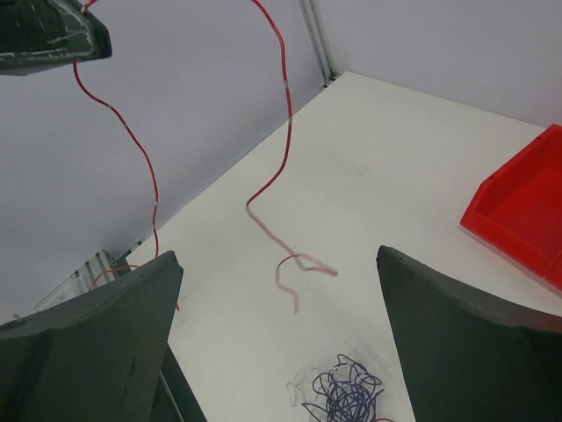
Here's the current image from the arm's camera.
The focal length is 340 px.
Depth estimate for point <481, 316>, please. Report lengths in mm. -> roughly 76 mm
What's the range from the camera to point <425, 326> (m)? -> roughly 0.102 m
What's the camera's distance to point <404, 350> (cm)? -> roughly 11.9 cm
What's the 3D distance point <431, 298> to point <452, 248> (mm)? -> roughly 454 mm
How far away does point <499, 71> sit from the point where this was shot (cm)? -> roughly 55.7 cm
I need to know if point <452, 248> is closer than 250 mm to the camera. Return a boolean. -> false
